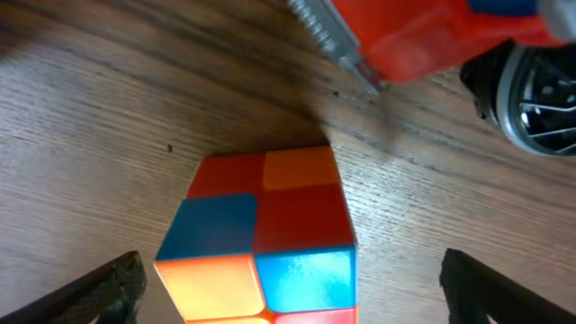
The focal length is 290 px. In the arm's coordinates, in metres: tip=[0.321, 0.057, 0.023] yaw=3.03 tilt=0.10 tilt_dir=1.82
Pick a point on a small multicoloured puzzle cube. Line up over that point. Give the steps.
Small multicoloured puzzle cube: at (256, 256)
Spot straight below the gripper: (284, 268)
Error right in the picture ≈ -0.007 m
Error up in the picture ≈ 0.023 m
Picture right, in the arm's axes = (cos(yaw), sin(yaw)) = (cos(3.03), sin(3.03)) = (-0.994, 0.111)
Picture up, in the arm's axes = (-sin(yaw), cos(yaw)) = (-0.111, -0.994)
Move = error right * picture right + error up * picture up = -0.007 * (-0.994, 0.111) + 0.023 * (-0.111, -0.994) = (0.004, -0.024) m
Goal = tip + move = (0.321, 0.057) + (0.004, -0.024) = (0.325, 0.033) m
Distance to move = sqrt(0.004^2 + (-0.024)^2) = 0.024 m
Lined up already (within 0.02 m)? 0.024 >= 0.02, so no
